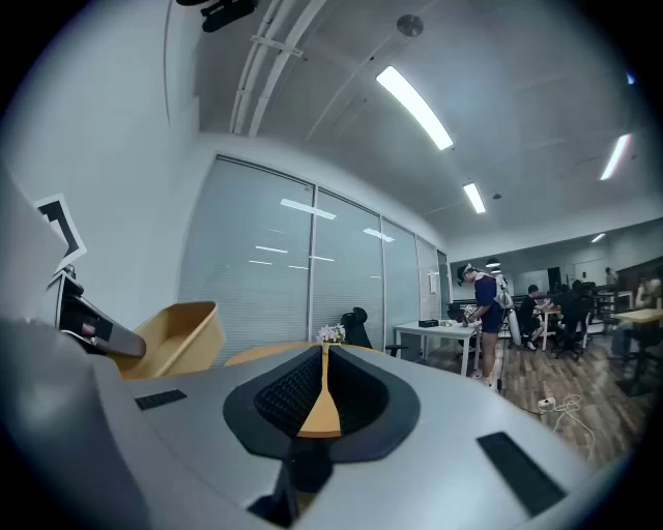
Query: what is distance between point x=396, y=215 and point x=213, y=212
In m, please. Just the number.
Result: 2.60
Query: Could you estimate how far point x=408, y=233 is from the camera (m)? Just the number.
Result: 2.67
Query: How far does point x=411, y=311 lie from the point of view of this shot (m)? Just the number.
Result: 2.36
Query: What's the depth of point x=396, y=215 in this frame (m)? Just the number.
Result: 2.54
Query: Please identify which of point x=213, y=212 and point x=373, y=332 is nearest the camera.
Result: point x=213, y=212
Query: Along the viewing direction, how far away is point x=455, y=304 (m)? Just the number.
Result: 2.44
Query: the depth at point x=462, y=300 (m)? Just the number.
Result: 3.53
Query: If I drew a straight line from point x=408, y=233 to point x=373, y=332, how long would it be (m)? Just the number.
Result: 1.90
